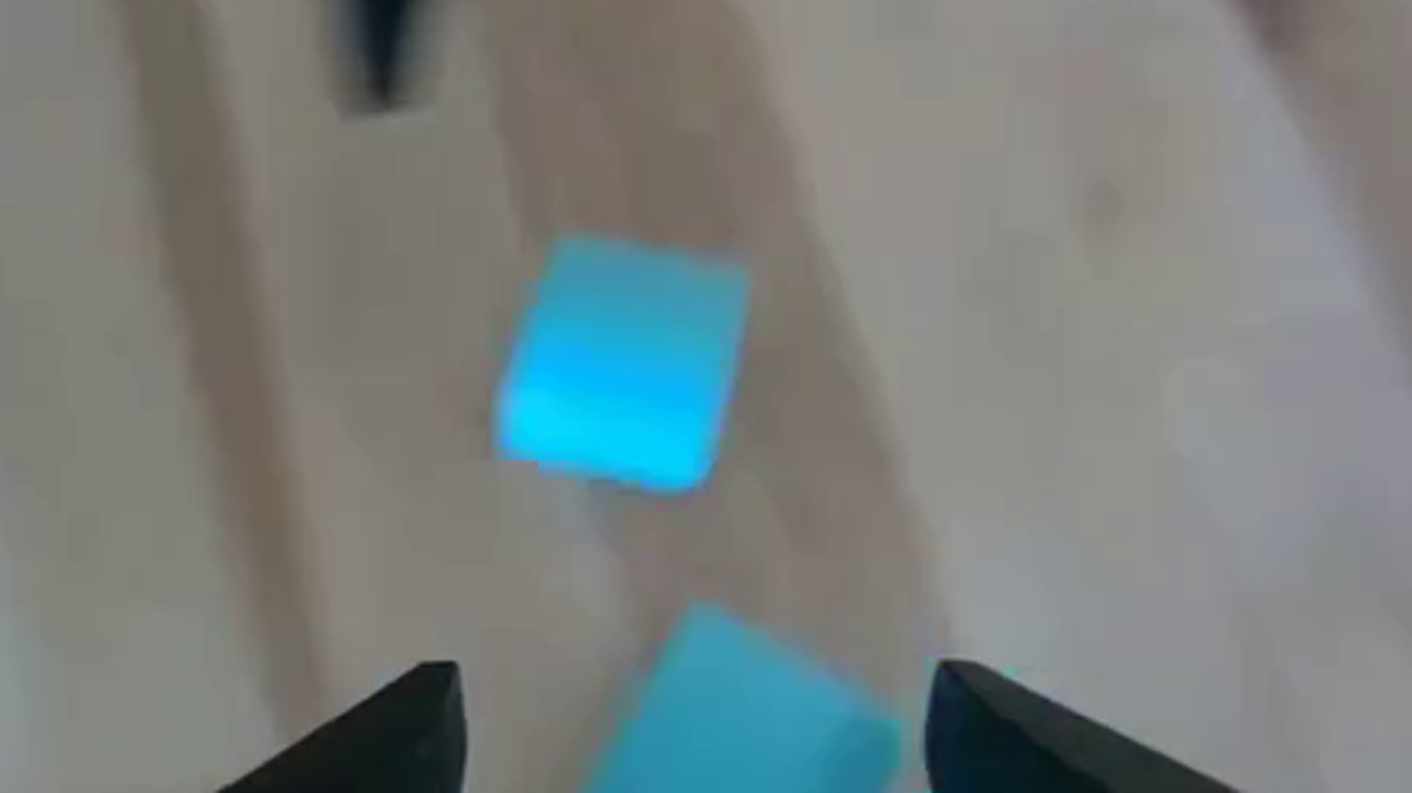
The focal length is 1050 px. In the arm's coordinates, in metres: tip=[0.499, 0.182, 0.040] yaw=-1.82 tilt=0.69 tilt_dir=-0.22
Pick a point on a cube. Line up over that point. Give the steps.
Cube: at (736, 768)
Going straight down, the gripper lands at: (693, 727)
Gap right in the picture ~ 0.004 m
Gap up in the picture ~ -0.005 m
Picture right, in the arm's axes = (cos(yaw), sin(yaw)) = (cos(-1.82), sin(-1.82)) = (-0.247, -0.969)
Picture up, in the arm's axes = (-sin(yaw), cos(yaw)) = (0.969, -0.247)
Move = gap right * picture right + gap up * picture up = 0.004 * (-0.247, -0.969) + (-0.005) * (0.969, -0.247) = (-0.006, -0.003) m
New position = tip + move = (0.499, 0.182) + (-0.006, -0.003) = (0.493, 0.179) m
Distance to move = sqrt((-0.006)**2 + (-0.003)**2) = 0.007 m
Already lined up (within 0.02 m)? 0.007 < 0.02, so yes
